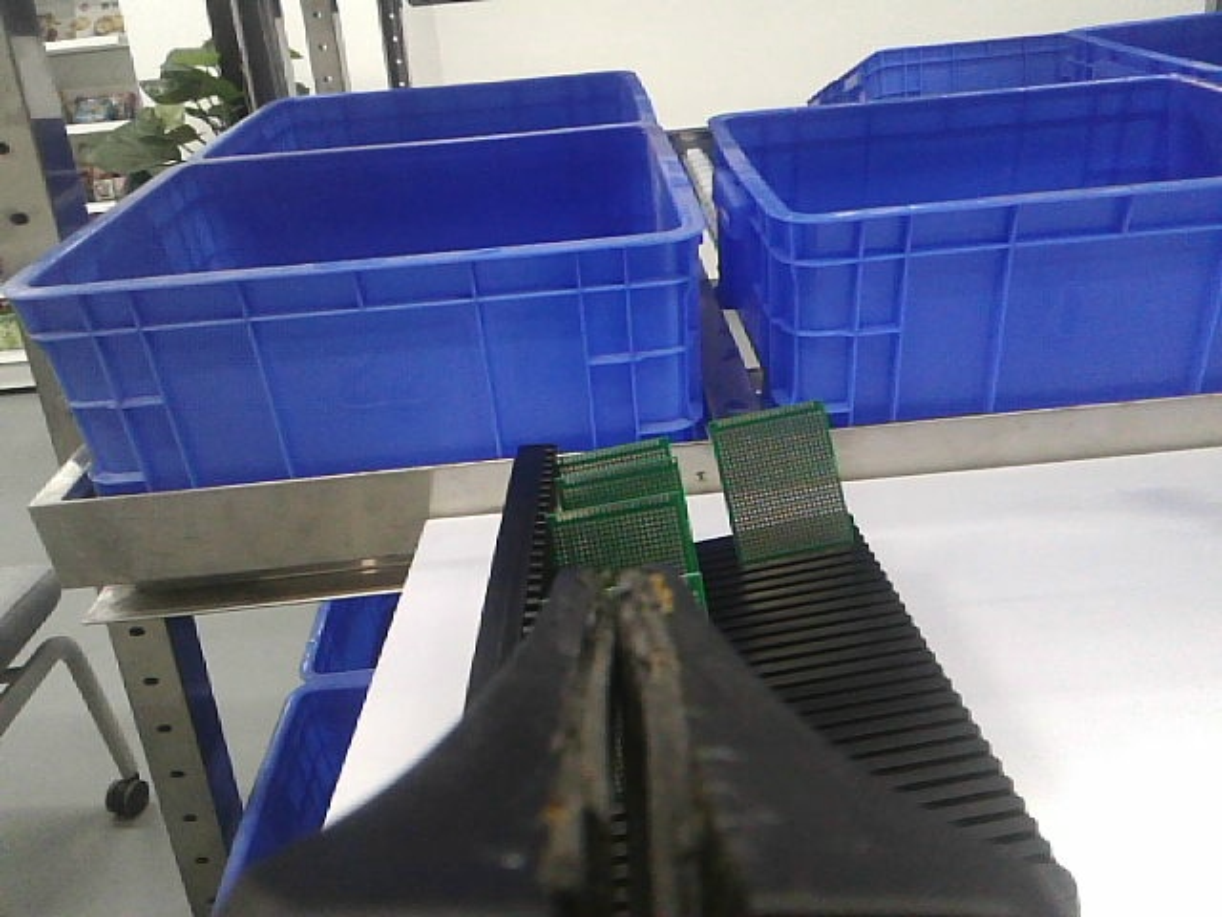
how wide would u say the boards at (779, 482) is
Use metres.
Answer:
Maybe 0.06m.
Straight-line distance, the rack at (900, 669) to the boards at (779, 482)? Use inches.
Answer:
I get 5in.
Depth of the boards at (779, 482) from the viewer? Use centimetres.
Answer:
Its depth is about 48cm.
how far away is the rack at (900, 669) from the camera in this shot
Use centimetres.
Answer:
The camera is 38cm from the rack at (900, 669).
